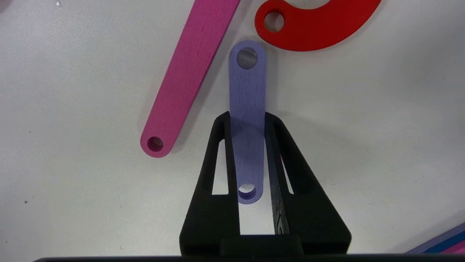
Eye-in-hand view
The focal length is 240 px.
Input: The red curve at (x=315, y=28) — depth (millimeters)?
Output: 107
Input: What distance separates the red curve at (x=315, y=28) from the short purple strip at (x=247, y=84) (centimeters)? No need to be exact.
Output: 4
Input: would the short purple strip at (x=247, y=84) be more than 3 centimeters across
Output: no
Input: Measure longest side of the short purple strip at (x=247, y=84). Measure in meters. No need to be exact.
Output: 0.08
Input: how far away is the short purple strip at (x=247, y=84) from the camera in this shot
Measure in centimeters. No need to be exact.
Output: 11
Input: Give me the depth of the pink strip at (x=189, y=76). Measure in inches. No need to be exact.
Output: 5
